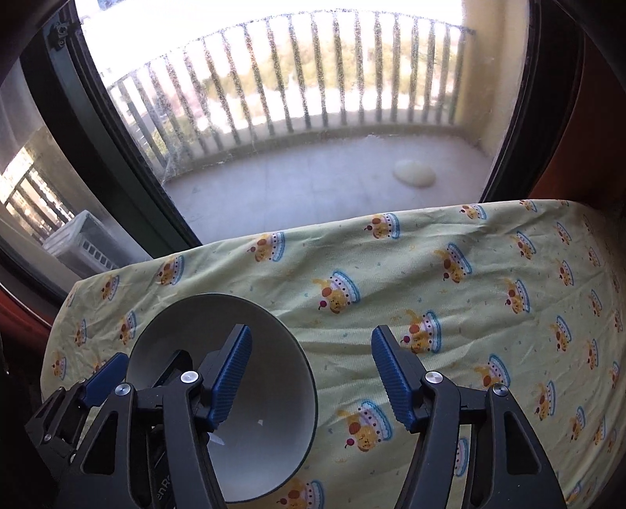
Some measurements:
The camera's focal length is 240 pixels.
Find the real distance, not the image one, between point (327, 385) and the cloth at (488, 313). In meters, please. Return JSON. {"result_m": 0.156}
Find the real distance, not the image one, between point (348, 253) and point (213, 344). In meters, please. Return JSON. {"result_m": 0.142}
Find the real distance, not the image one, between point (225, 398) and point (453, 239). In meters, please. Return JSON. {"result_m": 0.234}
